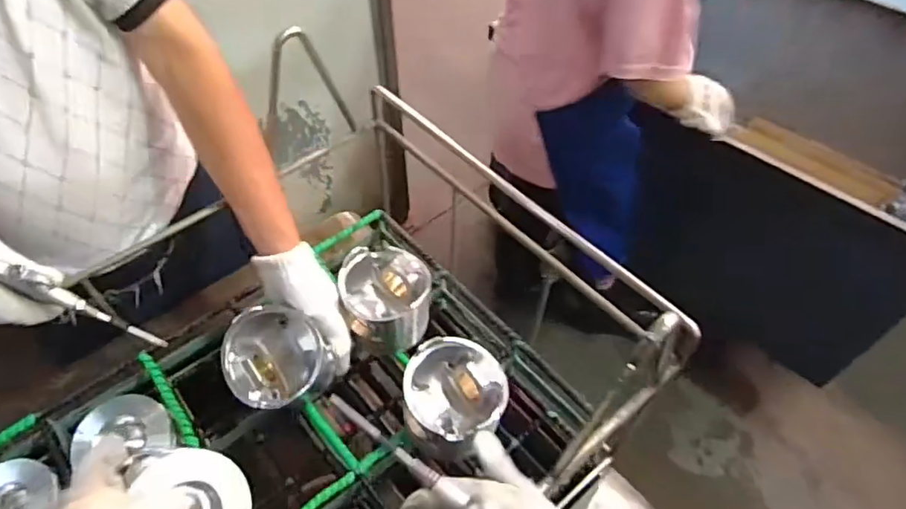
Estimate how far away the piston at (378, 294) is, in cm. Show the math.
Opposite edges: (385, 246), (385, 353)
Actual size ~ 13.9 cm
Size in the image = 353 - 246 = 107 px
Focal length ~ 560 px
Distance from the camera = focal length * actual size / size in the image = 560 * 13.9 / 107 = 72.7 cm
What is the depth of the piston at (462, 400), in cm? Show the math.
Opposite edges: (455, 336), (455, 462)
Actual size ~ 14.1 cm
Size in the image = 462 - 336 = 126 px
Distance from the camera = focal length * actual size / size in the image = 560 * 14.1 / 126 = 62.7 cm
